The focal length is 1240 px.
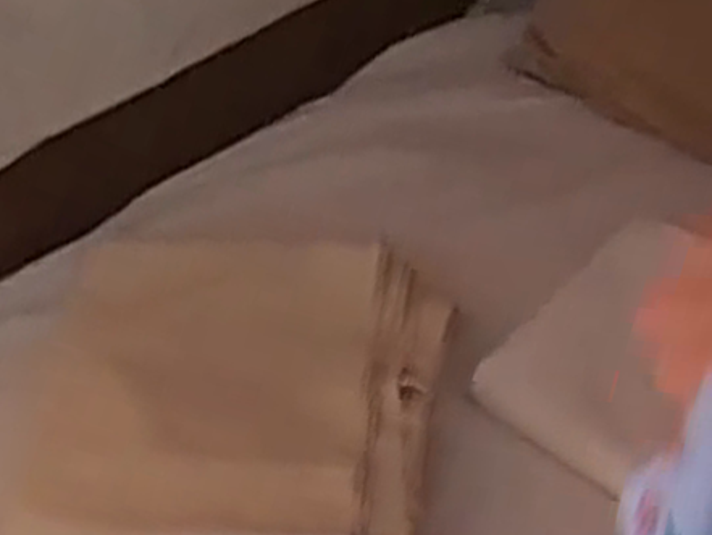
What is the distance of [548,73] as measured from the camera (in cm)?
107.7

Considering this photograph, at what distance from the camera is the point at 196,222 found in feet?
3.072

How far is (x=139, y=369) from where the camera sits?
0.832 m

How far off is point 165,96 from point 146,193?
0.276 feet

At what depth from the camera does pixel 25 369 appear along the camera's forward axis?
2.784ft

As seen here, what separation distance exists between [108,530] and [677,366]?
0.423 meters

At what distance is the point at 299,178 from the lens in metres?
0.989

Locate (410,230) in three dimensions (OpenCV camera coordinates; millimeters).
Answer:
(43, -29, 978)

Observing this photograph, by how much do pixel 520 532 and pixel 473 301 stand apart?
171 mm

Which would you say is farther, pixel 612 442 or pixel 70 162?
pixel 70 162

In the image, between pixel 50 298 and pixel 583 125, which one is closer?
pixel 50 298

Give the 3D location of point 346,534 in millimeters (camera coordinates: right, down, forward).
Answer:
(-5, 151, 699)

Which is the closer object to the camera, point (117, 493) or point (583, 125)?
point (117, 493)

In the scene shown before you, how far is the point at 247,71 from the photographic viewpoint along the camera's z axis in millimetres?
1047

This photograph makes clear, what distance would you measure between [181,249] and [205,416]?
0.536ft

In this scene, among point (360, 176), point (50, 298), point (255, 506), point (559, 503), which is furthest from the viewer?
point (360, 176)

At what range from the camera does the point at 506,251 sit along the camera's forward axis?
0.977 metres

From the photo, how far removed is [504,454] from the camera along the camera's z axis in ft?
2.719

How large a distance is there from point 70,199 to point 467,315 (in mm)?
337

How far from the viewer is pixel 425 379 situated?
33.57 inches

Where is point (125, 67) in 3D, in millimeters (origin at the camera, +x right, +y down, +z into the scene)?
(-189, -163, 1024)

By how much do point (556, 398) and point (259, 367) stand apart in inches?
7.85

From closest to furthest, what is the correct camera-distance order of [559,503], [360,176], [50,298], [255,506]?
1. [255,506]
2. [559,503]
3. [50,298]
4. [360,176]
